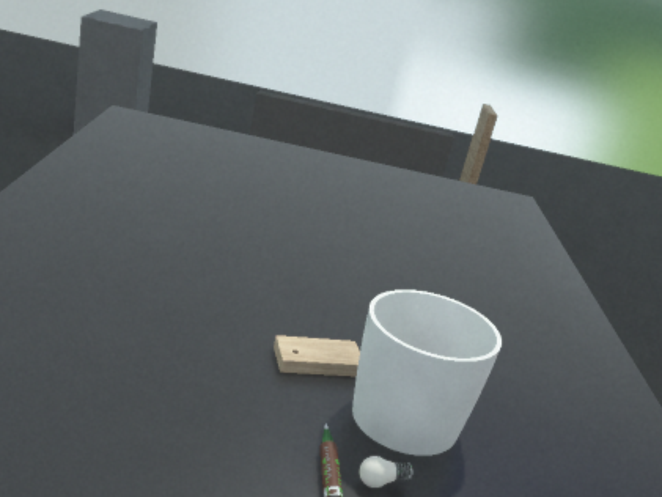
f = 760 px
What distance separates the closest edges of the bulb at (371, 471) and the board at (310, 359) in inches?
5

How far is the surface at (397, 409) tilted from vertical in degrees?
6

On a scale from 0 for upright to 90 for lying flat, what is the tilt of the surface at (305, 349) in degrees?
89

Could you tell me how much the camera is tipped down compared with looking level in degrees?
23

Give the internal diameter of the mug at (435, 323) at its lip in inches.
4

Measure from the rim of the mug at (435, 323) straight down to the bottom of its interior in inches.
3

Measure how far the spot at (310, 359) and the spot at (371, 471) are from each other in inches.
5

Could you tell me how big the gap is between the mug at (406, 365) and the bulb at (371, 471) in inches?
1

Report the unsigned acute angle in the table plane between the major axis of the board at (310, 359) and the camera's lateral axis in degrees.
12

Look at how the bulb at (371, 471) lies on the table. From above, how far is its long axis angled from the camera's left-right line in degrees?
15

